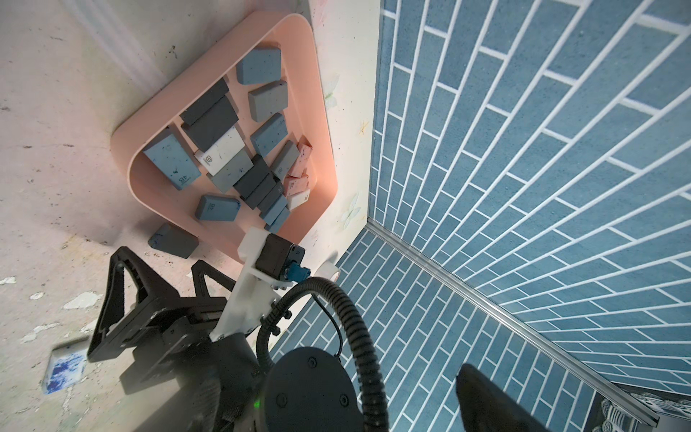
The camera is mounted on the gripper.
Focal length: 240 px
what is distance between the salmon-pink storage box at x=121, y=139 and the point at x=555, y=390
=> 111.0 cm
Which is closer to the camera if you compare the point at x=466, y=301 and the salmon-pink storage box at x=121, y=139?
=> The salmon-pink storage box at x=121, y=139
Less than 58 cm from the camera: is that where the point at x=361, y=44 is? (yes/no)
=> Yes
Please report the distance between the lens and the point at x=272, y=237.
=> 18.5 cm
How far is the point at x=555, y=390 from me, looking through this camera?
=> 73.1 cm
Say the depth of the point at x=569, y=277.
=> 51.0 cm
